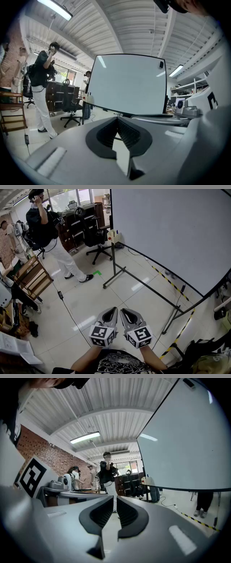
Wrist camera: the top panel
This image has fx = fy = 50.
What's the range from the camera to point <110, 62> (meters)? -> 0.80 m
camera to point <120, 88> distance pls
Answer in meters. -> 0.73 m
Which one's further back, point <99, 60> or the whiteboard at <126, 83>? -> Point <99, 60>
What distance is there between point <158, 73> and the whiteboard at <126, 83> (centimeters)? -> 48 cm
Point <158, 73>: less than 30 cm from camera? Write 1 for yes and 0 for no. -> 0
